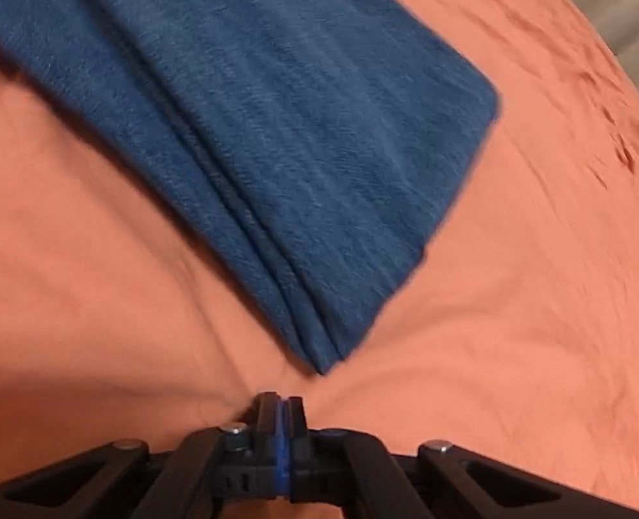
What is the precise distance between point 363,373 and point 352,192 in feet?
0.219

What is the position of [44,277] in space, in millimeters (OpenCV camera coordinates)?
(-72, 4, 112)

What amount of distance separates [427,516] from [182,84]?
0.145 metres

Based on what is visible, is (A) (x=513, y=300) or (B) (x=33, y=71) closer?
(B) (x=33, y=71)

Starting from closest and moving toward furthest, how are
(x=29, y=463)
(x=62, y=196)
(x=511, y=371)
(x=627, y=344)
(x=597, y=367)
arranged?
(x=29, y=463), (x=62, y=196), (x=511, y=371), (x=597, y=367), (x=627, y=344)

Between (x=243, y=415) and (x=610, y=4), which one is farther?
(x=610, y=4)

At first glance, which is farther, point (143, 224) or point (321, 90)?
point (321, 90)

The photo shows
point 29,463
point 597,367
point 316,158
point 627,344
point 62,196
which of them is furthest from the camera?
point 627,344

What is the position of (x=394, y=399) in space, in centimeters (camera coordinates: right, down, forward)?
(2.8, 5.1, 16.9)

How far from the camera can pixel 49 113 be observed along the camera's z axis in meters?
0.131

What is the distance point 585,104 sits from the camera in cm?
48.0

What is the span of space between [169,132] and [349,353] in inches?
3.79

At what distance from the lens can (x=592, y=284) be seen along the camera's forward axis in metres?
0.310

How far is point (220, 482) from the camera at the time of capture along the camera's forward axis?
0.085 metres

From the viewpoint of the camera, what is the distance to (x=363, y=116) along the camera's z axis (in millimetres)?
203

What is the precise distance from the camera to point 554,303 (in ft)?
0.862

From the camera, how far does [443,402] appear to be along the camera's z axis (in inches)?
7.13

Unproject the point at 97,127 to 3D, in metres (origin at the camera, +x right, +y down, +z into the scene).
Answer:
(-0.068, -0.042, 0.134)

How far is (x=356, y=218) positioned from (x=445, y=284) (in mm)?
61

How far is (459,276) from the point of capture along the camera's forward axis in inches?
8.58

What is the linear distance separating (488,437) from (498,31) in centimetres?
38.4

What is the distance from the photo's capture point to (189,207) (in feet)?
0.474

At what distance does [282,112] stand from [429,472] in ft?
0.449
